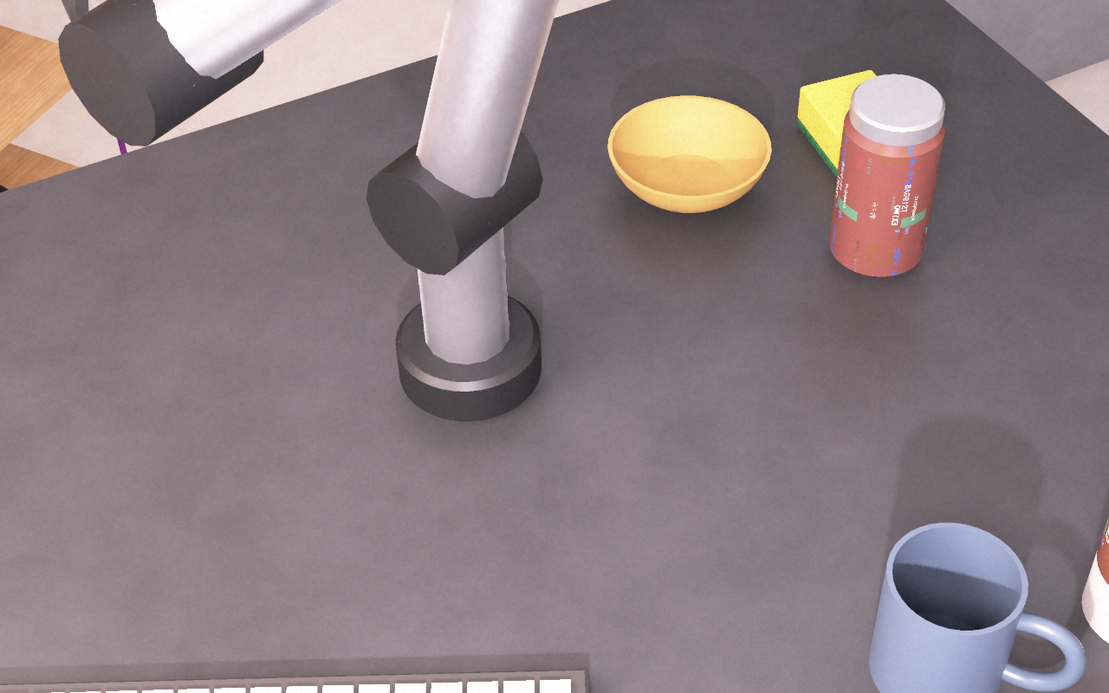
Input: How far away from the viewer does point (689, 141) sit? Answer in a sentence.
Output: The estimated depth of point (689, 141) from the camera is 120.0 cm.
Input: Which sits closer to the camera, the jar at (886, 175) or the mug at (960, 598), in this frame? Answer in a sentence.
Output: Of the two, the jar at (886, 175) and the mug at (960, 598), the one nearest the camera is the mug.
Input: Can you tell how far point (524, 546) is from the camera? Tell me briefly.
Output: The camera sees point (524, 546) at a depth of 96.1 cm.
Input: How much depth separates point (984, 564) from point (848, 240)? Answer in a sentence.
Output: In this image, point (848, 240) is behind point (984, 564) by roughly 22.1 cm.
Input: From this vantage point, how far off is the bowl at (689, 152)? Tell me briefly.
Output: The bowl at (689, 152) sits 119.9 cm from the camera.
Input: How far away does point (846, 171) sit from the point where this was shot? Answer in a sentence.
Output: By my estimate, point (846, 171) is 106.2 cm from the camera.
